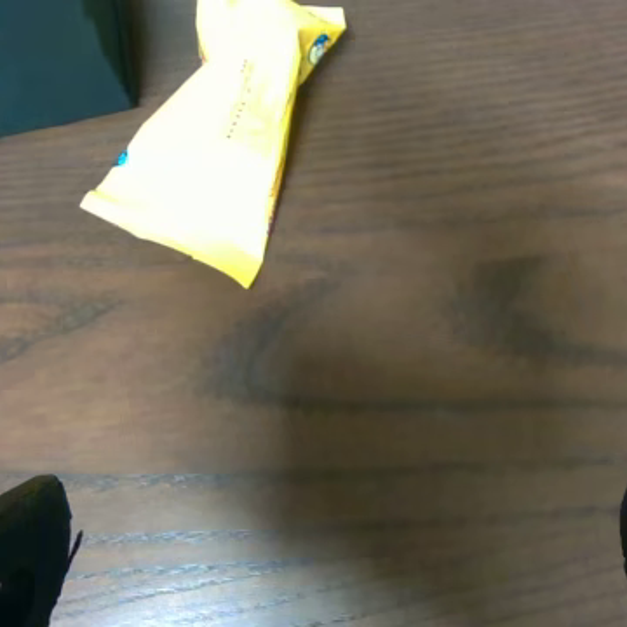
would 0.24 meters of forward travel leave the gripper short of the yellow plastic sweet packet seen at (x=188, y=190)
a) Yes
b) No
b

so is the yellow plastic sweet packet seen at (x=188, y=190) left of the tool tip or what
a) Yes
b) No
a

